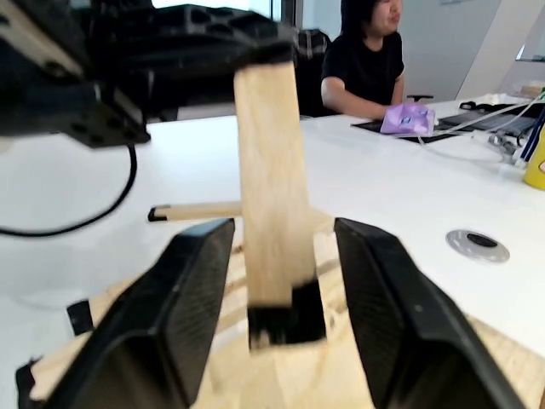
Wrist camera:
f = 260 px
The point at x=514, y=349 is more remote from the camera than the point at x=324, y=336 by 66 mm.
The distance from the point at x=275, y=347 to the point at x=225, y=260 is 34 mm.
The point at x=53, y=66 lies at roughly 90 mm from the camera.
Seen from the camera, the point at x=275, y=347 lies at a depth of 86 mm.
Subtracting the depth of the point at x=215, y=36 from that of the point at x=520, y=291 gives 121 mm.
